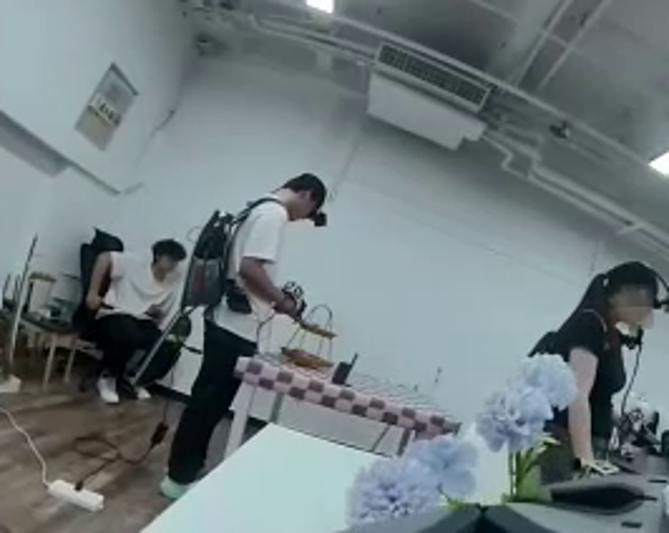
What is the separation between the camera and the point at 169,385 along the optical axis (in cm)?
331.7

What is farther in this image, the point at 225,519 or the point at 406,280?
the point at 406,280

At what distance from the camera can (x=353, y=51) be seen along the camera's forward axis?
3.198 meters

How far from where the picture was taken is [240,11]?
2.959m

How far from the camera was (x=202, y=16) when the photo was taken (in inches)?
134.43

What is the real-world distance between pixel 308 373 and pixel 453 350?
6.179 feet

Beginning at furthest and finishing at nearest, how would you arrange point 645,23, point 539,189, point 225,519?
point 539,189, point 645,23, point 225,519

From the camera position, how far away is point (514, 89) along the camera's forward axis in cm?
247.3

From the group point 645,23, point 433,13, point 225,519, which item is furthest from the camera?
point 433,13

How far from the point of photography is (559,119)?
298.3 cm

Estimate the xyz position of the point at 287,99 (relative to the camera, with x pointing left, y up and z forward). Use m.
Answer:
(0.504, 1.605, 3.786)

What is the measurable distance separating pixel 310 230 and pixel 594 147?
284.7 cm

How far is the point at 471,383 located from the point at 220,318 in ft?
7.863

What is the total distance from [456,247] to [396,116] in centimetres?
131.4

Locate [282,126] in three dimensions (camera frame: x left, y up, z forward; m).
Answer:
(0.523, 1.312, 3.750)

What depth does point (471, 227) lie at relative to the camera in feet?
11.371

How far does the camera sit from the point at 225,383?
1.841 metres

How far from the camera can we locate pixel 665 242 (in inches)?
115.24

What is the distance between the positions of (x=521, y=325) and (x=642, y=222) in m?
1.551

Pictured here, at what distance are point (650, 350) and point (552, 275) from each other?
4.801 feet

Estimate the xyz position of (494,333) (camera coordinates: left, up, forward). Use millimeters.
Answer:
(-1456, -611, 3282)

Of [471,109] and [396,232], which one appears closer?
[471,109]
